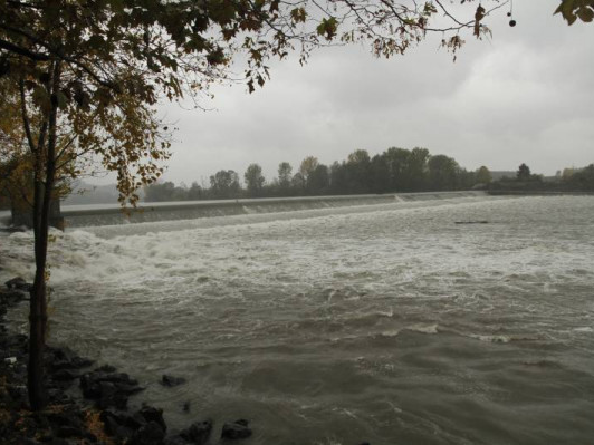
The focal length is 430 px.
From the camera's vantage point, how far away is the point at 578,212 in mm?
40437

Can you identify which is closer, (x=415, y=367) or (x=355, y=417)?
(x=355, y=417)

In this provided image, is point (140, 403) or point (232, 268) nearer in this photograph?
point (140, 403)

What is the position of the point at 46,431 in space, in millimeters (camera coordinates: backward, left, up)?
(-4226, 2473, -2061)

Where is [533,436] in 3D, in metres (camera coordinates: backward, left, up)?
(-4.68, -2.54, -2.31)

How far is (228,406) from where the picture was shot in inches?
219

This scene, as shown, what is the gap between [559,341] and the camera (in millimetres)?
7304

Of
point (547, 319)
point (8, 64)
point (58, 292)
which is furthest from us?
point (58, 292)

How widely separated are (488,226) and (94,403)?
2763 cm

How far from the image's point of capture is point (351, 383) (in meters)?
6.06

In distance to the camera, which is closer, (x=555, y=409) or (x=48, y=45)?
(x=48, y=45)

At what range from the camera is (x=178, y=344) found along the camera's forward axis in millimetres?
8065

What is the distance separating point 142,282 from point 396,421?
428 inches

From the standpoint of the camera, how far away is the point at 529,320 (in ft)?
27.7

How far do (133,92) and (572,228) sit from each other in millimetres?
28541

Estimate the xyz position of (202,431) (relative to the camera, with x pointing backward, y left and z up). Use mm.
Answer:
(-4787, 1050, -2324)

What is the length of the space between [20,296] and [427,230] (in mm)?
22279

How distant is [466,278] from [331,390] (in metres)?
7.94

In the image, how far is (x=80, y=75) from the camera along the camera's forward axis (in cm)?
419

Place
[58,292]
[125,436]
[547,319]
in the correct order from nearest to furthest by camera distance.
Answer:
[125,436] < [547,319] < [58,292]

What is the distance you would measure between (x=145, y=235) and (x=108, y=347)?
16600 millimetres

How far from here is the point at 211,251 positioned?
64.1 feet

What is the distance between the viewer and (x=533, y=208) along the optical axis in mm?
50517
